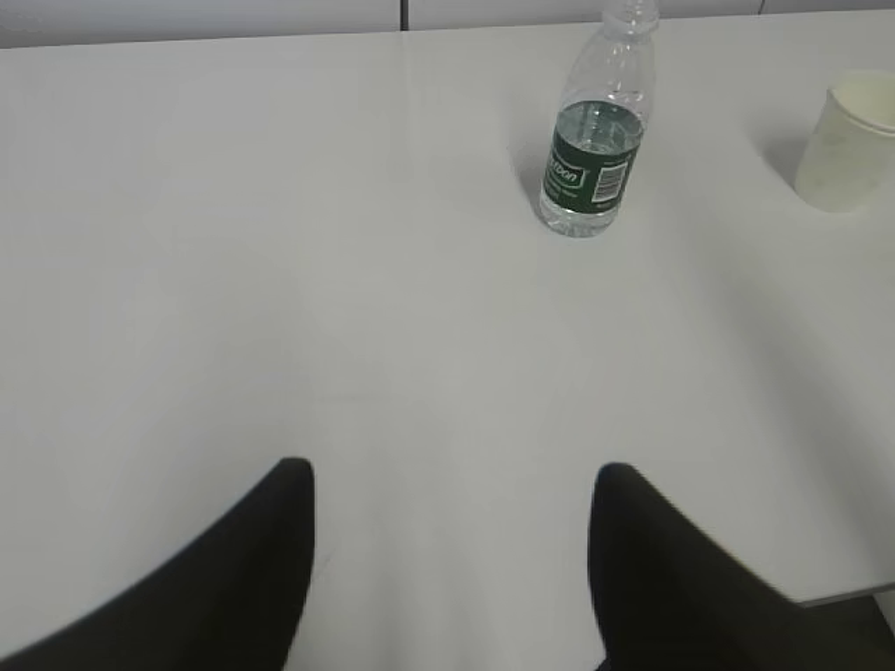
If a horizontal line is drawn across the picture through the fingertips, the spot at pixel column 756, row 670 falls below it.
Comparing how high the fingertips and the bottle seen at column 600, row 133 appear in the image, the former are lower.
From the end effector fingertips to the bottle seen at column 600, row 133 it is 363 mm.
